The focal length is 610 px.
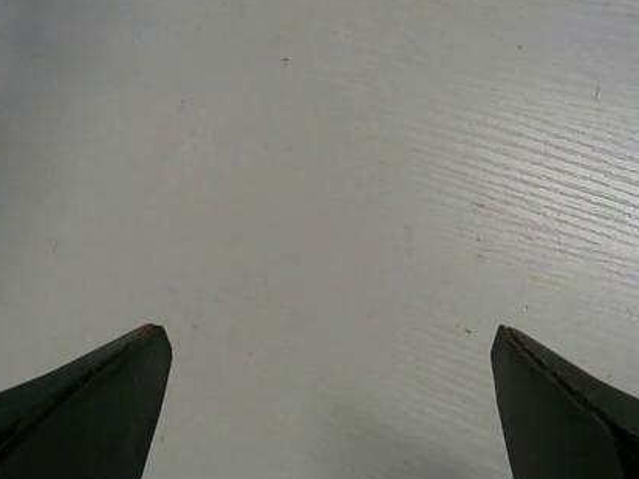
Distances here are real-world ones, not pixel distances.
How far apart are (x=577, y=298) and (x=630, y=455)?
16.0cm

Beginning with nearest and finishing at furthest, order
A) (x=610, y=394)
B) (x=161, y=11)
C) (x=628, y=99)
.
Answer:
(x=610, y=394)
(x=628, y=99)
(x=161, y=11)

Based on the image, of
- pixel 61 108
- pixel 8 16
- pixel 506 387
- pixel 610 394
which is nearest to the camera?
pixel 610 394

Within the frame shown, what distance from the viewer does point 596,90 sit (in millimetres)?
232

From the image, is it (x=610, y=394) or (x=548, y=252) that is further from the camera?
(x=548, y=252)

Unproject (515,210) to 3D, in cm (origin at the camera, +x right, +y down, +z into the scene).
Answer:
(7.9, -1.1, 24.0)

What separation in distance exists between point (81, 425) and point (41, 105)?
0.356 metres

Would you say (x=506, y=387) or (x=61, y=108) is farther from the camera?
(x=61, y=108)

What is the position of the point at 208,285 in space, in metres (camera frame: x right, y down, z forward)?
(-0.057, 0.024, 0.315)

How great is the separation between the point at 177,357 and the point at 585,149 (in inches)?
8.69

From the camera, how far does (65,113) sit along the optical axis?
395 millimetres

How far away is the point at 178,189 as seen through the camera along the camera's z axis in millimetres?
336

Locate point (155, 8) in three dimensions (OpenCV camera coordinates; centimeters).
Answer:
(-9.5, -13.5, 36.7)

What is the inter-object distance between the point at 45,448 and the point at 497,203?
196mm

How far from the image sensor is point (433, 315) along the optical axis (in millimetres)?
251

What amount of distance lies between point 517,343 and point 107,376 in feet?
0.277

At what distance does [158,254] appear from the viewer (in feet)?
1.103

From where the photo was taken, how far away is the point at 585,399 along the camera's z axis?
9.4 centimetres

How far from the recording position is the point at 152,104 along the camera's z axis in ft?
1.168

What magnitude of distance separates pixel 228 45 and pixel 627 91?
20.3 cm

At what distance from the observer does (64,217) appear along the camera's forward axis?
0.382 metres

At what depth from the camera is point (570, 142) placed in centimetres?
23.4

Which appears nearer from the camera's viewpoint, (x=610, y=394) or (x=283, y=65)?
(x=610, y=394)
